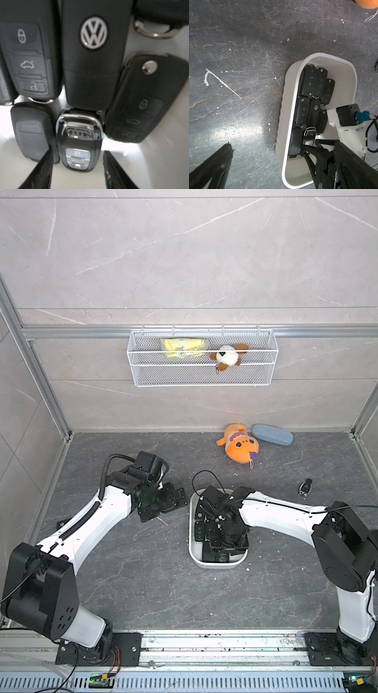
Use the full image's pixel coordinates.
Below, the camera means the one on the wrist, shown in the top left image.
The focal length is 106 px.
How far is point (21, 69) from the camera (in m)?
0.062
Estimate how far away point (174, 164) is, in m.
0.065
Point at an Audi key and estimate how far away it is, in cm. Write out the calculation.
Position in the image: (79, 139)
Opposite edges: (56, 136), (101, 145)
Size in pixels = √((101 - 56)² + (145 - 136)²) = 46 px
Actual size ≈ 3.8 cm
Distance from the camera = focal length × actual size / size in pixels = 106 × 3.8 / 46 = 8.8 cm
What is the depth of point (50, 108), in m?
0.086
